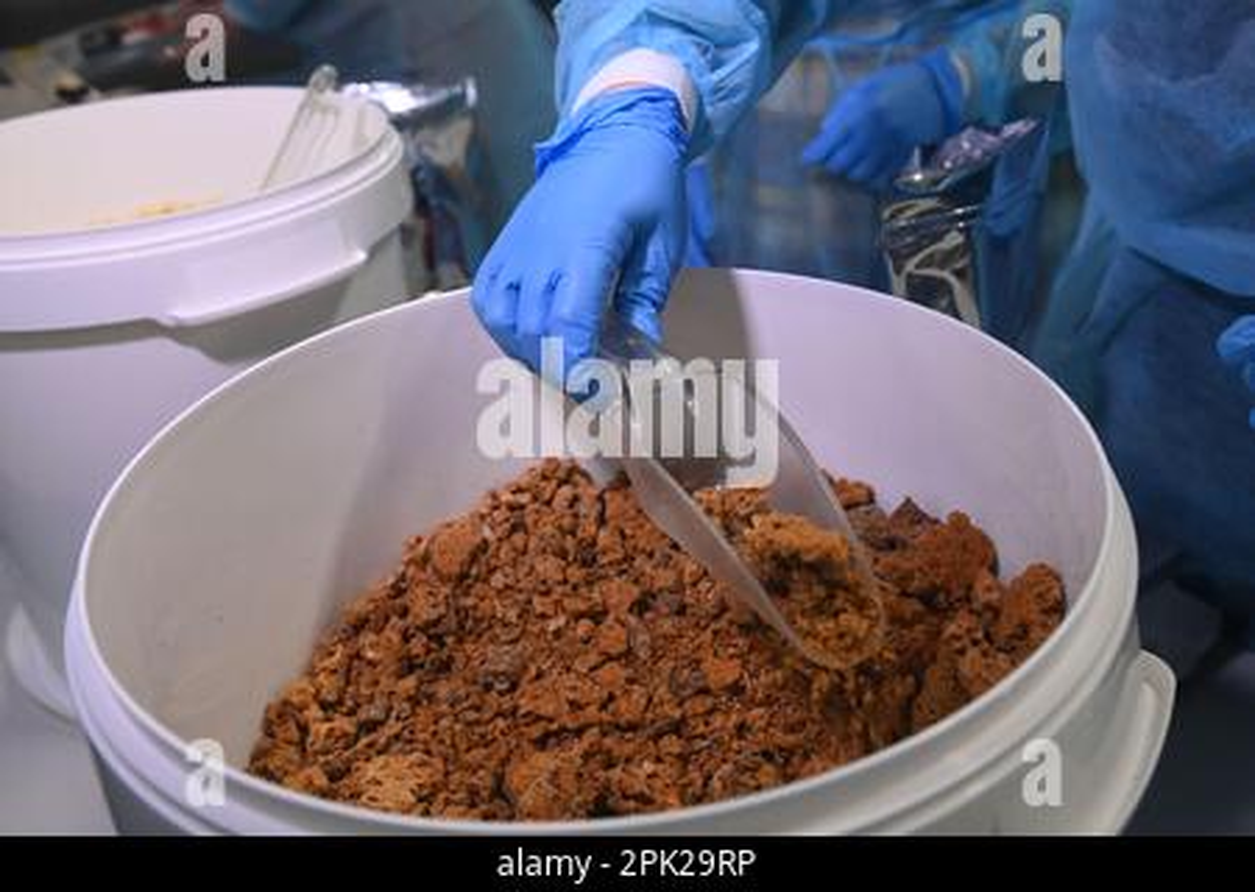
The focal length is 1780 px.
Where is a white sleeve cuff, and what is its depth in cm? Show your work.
Position in the image: (642, 73)
Edges: (592, 76), (695, 87)
Apparent span = sqrt((695 - 592)^2 + (87 - 76)^2) = 104 px
Actual span: about 4.9 cm
Distance = focal length * actual span / apparent span = 1780 * 4.9 / 104 = 83.9 cm
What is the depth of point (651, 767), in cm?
71.3
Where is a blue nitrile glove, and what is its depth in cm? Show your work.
Position in the image: (592, 229)
Edges: (520, 358), (667, 90)
Apparent span = sqrt((667 - 520)^2 + (358 - 90)^2) = 306 px
Actual span: about 13.2 cm
Distance = focal length * actual span / apparent span = 1780 * 13.2 / 306 = 76.8 cm
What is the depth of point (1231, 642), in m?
0.920
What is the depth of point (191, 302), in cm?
84.0
